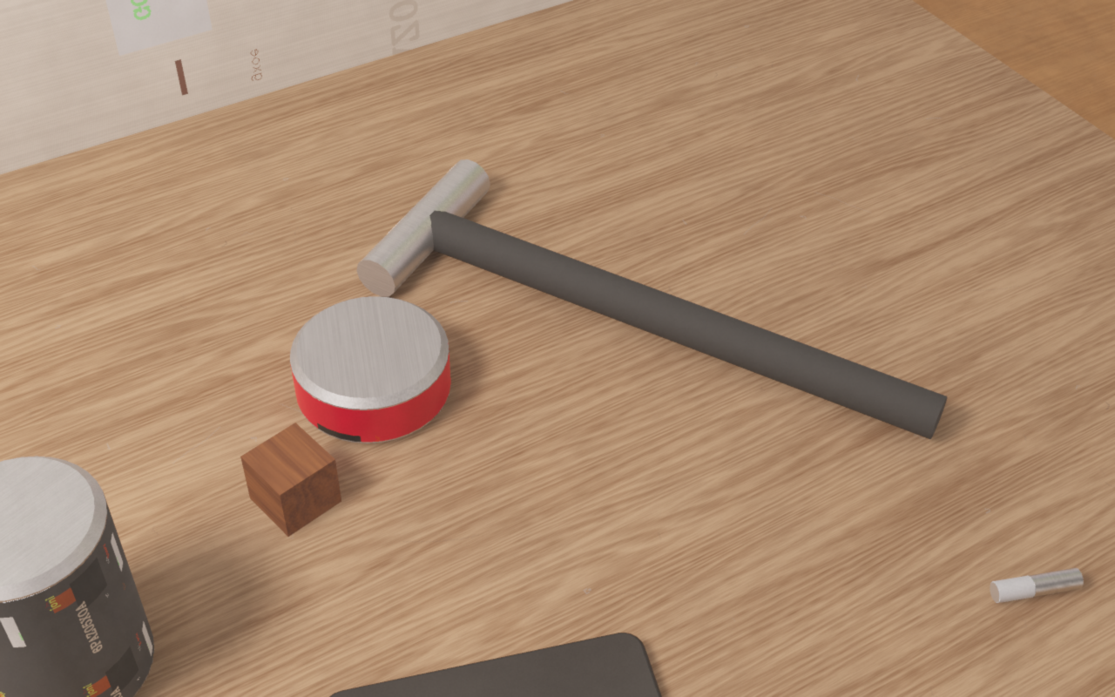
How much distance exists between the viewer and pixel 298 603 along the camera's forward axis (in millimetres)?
659

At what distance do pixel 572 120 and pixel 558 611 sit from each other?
400 millimetres

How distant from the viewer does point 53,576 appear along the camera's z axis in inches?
21.18

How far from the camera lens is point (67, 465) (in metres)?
0.57

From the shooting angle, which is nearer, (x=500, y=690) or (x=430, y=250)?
(x=500, y=690)

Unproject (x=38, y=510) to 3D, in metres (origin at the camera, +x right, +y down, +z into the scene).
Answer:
(-0.211, 0.066, 0.558)

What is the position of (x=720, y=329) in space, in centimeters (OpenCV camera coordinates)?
(9.1, -1.0, 76.2)

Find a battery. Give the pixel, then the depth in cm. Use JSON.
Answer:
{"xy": [1036, 585], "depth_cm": 66.1}

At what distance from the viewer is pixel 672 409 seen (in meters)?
0.75

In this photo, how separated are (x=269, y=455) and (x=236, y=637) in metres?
0.09

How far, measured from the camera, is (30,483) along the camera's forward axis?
1.862 ft

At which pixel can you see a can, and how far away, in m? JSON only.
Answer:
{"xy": [371, 369], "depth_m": 0.721}

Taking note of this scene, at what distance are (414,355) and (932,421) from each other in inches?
10.89

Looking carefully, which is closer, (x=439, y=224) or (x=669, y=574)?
(x=669, y=574)

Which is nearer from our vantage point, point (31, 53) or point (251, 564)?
point (251, 564)

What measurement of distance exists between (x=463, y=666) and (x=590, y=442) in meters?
0.16

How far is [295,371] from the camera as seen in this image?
723 mm

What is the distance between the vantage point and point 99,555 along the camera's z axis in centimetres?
55.6

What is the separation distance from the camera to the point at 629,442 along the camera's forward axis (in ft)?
2.41
